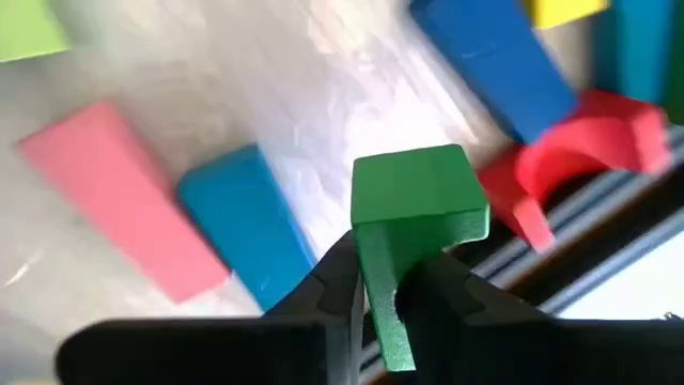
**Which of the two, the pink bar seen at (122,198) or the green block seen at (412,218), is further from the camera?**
Looks like the pink bar.

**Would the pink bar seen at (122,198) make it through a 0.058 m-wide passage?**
Yep

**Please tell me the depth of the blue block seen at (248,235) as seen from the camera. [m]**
Roughly 0.126 m from the viewpoint.

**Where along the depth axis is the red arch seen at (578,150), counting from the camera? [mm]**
About 140 mm.

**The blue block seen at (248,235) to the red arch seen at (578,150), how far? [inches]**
Just about 5.3 in.

